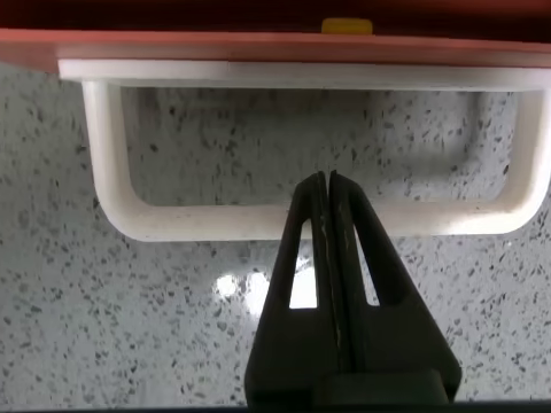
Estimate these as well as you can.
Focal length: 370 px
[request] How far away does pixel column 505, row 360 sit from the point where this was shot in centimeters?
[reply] 18.0 cm
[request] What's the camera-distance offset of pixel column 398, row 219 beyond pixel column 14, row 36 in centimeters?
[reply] 5.1 cm
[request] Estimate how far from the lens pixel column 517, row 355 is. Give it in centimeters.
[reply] 17.9 cm
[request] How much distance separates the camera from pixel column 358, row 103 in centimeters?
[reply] 14.9 cm
